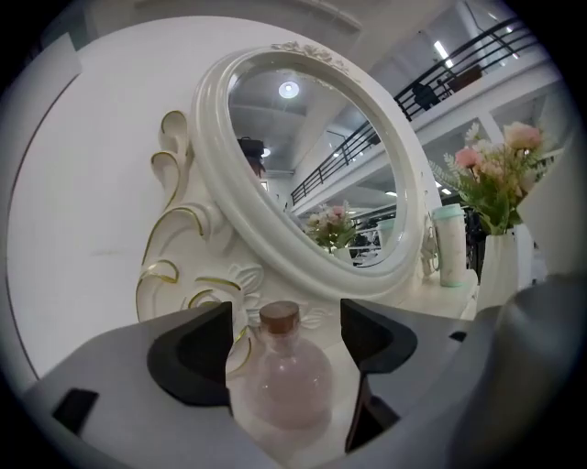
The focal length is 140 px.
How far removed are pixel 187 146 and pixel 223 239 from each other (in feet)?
0.36

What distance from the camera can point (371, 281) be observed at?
17.8 centimetres

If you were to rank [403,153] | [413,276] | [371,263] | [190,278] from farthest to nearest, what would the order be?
[403,153] → [413,276] → [371,263] → [190,278]

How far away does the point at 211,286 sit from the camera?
109mm

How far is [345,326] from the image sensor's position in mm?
75

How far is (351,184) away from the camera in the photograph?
8.142 feet

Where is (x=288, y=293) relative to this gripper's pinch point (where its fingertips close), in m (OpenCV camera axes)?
(-0.012, 0.010, 0.033)

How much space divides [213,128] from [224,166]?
0.05m

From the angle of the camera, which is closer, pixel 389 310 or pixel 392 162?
pixel 389 310

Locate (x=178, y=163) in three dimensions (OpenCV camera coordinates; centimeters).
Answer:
(-11.6, -7.3, 10.8)

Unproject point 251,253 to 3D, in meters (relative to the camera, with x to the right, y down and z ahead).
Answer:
(-0.039, 0.018, 0.131)

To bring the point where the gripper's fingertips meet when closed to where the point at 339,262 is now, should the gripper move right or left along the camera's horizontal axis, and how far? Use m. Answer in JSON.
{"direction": "right", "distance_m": 0.050}

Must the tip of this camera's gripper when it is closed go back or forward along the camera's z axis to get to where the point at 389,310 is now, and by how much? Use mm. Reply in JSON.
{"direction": "back", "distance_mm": 55}

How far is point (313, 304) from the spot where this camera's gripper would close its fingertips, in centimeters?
5.4

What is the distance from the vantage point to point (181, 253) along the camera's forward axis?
10.7cm

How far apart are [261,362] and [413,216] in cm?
40.3

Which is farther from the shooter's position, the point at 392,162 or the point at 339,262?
the point at 392,162

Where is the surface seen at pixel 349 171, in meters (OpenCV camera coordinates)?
(1.163, -1.282, 2.544)

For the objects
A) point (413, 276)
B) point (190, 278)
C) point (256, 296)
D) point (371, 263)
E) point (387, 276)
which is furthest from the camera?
point (413, 276)

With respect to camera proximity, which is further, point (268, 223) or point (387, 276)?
point (387, 276)

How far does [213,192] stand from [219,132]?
7.1 cm

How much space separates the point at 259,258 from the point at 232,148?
0.12 m

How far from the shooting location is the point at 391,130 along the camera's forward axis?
12.39 inches

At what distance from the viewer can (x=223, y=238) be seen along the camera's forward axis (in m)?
0.12

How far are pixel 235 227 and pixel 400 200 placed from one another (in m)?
0.40

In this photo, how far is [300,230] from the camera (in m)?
0.14

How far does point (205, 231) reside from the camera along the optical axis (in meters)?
0.12
